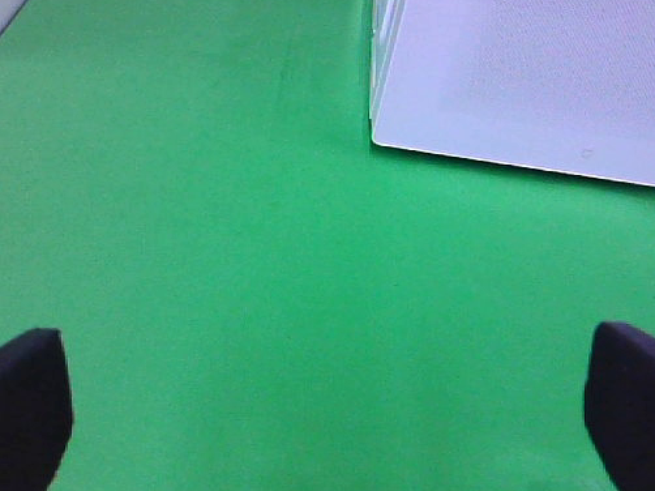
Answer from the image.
The spot at pixel (208, 35) lies at roughly 24.2 in from the camera.
Between the spot at pixel (549, 128) and the spot at pixel (174, 26), the one closer to the camera is the spot at pixel (549, 128).
The distance from the spot at pixel (309, 256) to the spot at pixel (272, 38) is 10.7 in.
Looking at the spot at pixel (272, 38) and the spot at pixel (149, 374), what sits nearer the lens is the spot at pixel (149, 374).
Along the camera's viewing axis, the spot at pixel (309, 256) is 18.1 in out.
